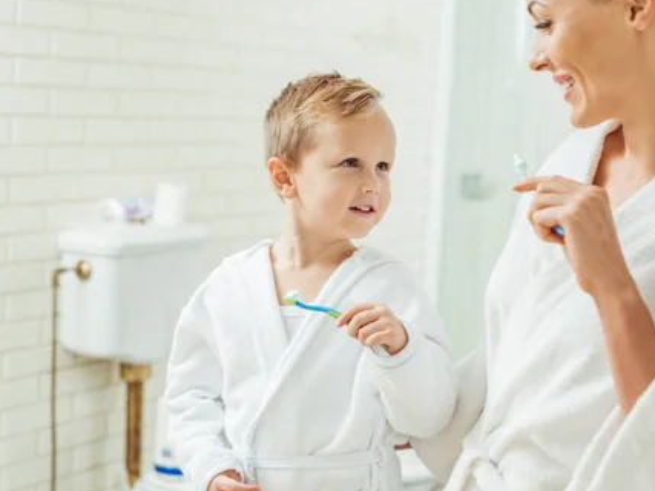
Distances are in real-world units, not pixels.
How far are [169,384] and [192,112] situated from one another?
4.79 ft

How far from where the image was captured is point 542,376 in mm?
996

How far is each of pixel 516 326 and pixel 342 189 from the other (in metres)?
0.39

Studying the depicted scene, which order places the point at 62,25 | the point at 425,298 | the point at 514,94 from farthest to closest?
the point at 514,94, the point at 62,25, the point at 425,298

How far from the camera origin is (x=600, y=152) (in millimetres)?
1064

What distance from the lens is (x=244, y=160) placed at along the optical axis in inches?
118

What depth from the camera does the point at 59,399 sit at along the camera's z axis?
8.60ft

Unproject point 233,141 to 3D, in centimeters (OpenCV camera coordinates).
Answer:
(-25, -27, 295)

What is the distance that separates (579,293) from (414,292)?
455 millimetres

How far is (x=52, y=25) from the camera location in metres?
2.48

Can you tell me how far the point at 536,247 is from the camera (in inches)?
42.0

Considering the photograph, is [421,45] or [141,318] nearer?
[141,318]

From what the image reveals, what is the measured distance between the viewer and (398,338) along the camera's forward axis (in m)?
1.22

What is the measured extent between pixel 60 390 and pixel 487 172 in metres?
1.40

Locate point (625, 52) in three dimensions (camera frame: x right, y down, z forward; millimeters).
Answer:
(230, -149, 864)

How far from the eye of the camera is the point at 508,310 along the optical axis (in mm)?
1099

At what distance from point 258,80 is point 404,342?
1855 mm

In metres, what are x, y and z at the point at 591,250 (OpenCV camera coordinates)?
(0.20, 0.00, 0.84)

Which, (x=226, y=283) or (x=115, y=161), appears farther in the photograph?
(x=115, y=161)

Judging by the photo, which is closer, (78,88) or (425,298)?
(425,298)

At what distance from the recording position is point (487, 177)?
3.31m

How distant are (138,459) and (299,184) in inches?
59.4

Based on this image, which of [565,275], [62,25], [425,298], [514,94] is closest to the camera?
[565,275]
